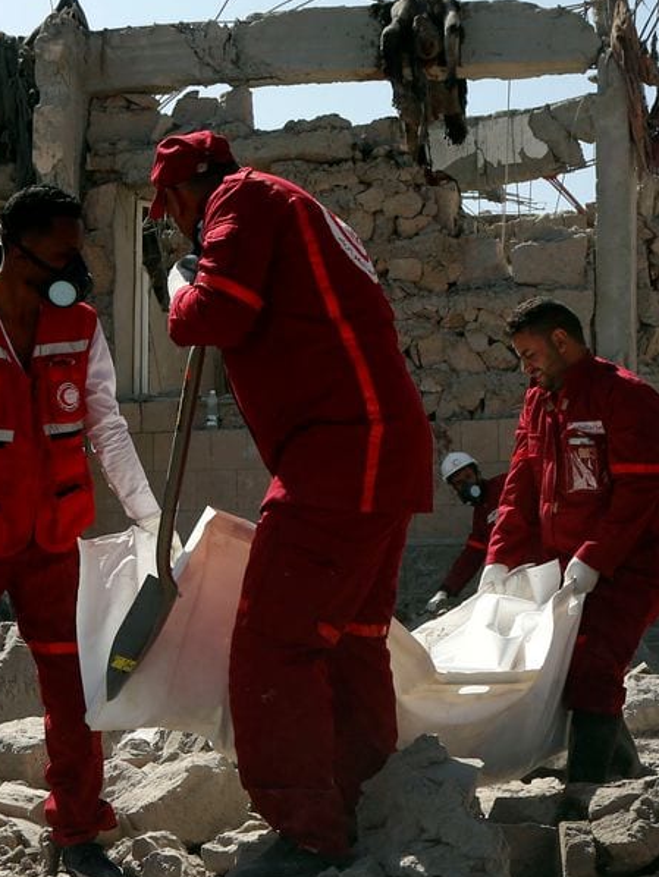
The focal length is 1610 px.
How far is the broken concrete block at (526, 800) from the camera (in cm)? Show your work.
Edge pixels: (479, 799), (562, 799)
True span ≈ 22.8 cm
Span in pixels = 562 − 479 = 83 px
Distance = focal length × true span / span in pixels = 1610 × 22.8 / 83 = 442.3 cm
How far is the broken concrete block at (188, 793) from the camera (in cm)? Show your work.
Edge pixels: (112, 803), (249, 803)
True span ≈ 37.7 cm
Span in pixels = 249 − 112 = 137 px
Distance = focal length × true span / span in pixels = 1610 × 37.7 / 137 = 443.0 cm
